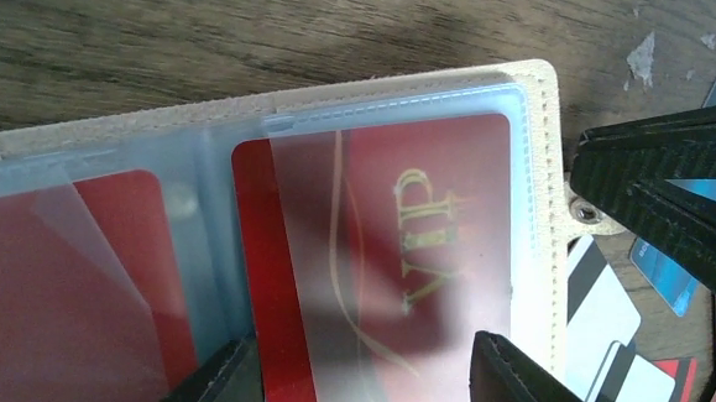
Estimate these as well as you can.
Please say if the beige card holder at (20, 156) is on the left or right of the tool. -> That's left.
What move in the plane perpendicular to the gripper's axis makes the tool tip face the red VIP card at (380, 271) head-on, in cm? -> Shift it 0.2 cm right and 1.7 cm up.
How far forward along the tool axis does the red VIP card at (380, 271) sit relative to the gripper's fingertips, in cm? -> 0.7 cm from the fingertips.
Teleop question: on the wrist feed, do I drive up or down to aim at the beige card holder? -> Up in the wrist-cam view.
